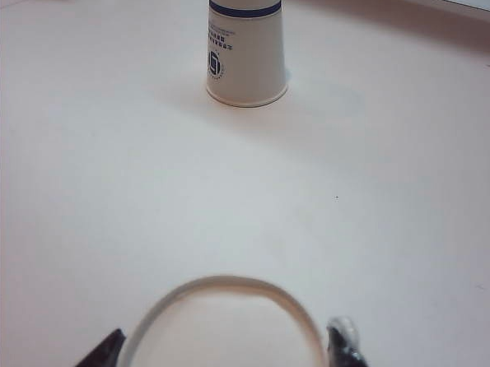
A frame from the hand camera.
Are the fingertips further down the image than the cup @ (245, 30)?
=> Yes.
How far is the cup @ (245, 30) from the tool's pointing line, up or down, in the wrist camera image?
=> Looks like 35 millimetres up.
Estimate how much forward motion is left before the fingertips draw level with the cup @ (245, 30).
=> It's 239 millimetres.
